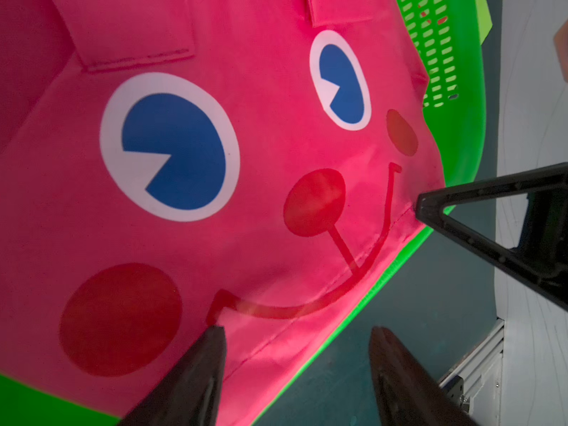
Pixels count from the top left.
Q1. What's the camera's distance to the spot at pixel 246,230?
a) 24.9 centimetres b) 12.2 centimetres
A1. b

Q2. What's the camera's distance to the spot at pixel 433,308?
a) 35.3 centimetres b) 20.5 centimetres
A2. a

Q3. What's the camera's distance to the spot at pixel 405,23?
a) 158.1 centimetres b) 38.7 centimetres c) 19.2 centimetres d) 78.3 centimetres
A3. c

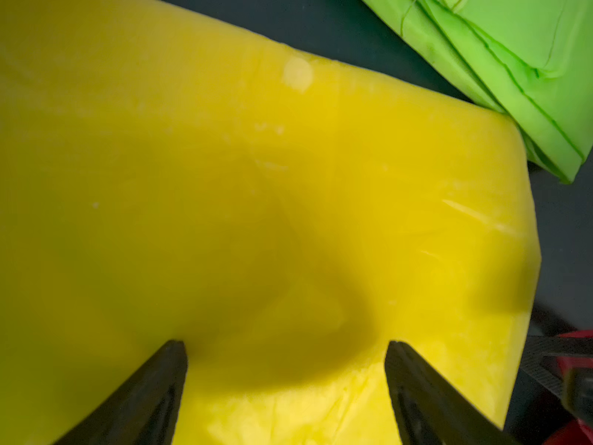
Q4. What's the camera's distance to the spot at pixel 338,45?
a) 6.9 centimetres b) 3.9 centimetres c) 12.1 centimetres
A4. c

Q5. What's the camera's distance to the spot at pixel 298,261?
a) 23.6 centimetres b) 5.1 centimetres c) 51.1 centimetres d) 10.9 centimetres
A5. d

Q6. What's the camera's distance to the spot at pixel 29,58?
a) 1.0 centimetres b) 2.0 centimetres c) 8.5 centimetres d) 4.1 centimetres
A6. c

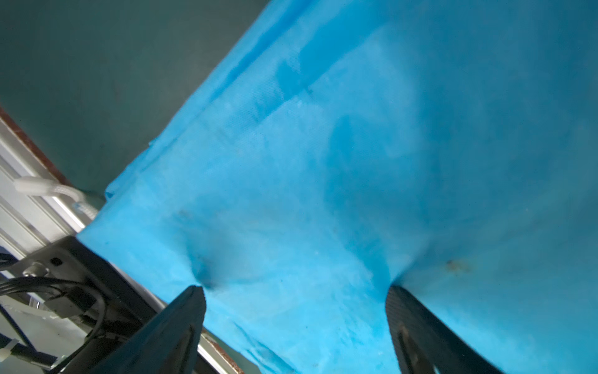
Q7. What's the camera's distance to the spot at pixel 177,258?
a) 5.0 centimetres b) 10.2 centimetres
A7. b

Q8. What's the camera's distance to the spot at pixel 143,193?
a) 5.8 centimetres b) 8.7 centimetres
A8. b

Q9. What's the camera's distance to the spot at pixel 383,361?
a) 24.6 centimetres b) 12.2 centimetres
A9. b

